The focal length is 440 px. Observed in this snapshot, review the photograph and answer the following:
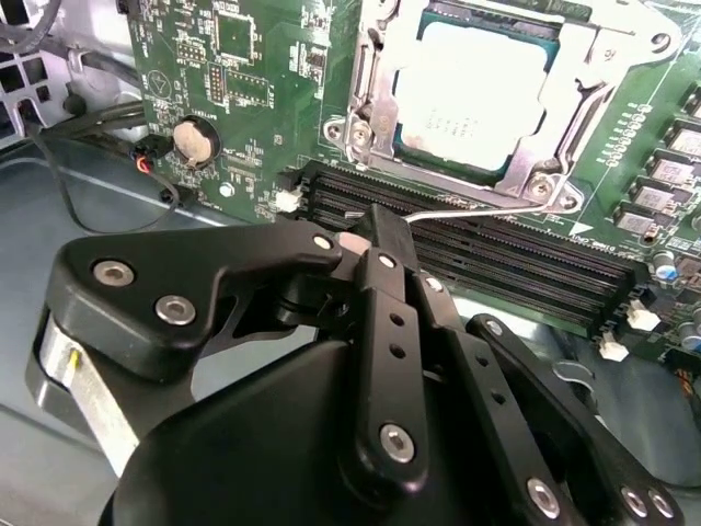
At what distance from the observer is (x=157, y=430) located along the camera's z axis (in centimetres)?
5.9

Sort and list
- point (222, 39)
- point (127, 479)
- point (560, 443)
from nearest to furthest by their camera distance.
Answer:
point (127, 479) < point (560, 443) < point (222, 39)

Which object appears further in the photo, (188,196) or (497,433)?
(188,196)

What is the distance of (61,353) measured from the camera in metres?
0.07

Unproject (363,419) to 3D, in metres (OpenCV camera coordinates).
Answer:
(0.002, 0.024, 0.066)

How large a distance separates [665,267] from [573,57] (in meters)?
0.08

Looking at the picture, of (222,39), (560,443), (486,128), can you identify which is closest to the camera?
(560,443)

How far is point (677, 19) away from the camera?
12.0cm

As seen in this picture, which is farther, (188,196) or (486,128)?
(188,196)

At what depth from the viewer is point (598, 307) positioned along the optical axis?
0.18 m

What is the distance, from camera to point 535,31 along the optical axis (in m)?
0.13

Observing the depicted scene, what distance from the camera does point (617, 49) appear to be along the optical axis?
125 mm

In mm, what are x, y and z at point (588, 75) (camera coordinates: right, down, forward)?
(73, -56, 131)

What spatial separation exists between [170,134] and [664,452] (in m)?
0.25

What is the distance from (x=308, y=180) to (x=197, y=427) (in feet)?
0.43

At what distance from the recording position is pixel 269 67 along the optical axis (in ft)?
0.56

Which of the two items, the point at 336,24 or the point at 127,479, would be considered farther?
the point at 336,24

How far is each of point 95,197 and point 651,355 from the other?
0.28 m

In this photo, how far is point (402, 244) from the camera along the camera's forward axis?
5.66 inches

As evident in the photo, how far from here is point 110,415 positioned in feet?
0.22

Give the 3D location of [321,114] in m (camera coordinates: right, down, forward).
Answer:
(-0.011, -0.059, 0.175)

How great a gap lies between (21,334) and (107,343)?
133 millimetres

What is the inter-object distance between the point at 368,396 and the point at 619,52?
125mm
